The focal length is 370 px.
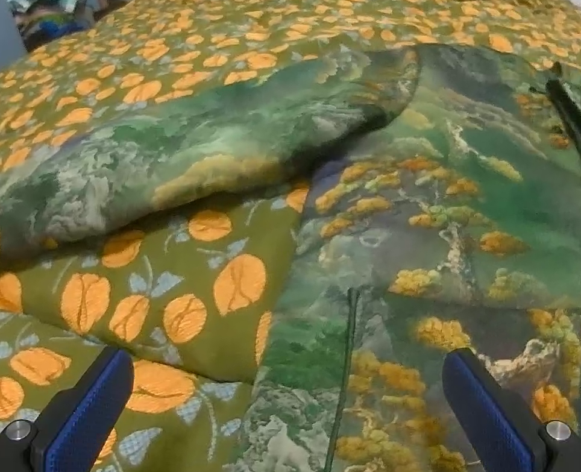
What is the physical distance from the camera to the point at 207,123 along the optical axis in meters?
0.320

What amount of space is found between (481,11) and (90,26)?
189.7 cm

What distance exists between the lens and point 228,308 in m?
0.222

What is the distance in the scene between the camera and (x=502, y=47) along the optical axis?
550 mm

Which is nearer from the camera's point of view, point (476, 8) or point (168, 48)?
point (168, 48)

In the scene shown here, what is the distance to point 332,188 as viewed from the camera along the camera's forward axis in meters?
0.269

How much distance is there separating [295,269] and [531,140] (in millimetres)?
267

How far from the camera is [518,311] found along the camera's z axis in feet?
0.595

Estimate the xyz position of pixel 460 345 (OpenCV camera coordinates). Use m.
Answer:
(0.088, 0.056, 0.171)

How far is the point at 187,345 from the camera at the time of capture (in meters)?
0.209

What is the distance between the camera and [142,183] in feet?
0.865

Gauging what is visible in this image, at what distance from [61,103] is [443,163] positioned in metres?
0.569

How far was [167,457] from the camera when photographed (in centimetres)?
14.6

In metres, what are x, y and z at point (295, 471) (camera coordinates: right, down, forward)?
(0.002, 0.090, 0.122)

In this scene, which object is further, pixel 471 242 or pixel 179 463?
pixel 471 242

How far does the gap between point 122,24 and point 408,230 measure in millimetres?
1126

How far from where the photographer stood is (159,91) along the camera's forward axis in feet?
1.520

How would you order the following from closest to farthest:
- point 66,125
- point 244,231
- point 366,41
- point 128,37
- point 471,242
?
1. point 471,242
2. point 244,231
3. point 66,125
4. point 366,41
5. point 128,37

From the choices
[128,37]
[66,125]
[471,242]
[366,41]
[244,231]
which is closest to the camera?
[471,242]

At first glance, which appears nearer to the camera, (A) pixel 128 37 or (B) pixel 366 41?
(B) pixel 366 41

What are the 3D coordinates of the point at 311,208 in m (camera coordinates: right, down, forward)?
(0.015, -0.019, 0.262)

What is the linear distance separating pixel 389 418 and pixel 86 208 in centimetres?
25.0

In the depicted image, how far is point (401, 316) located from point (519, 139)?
0.234m
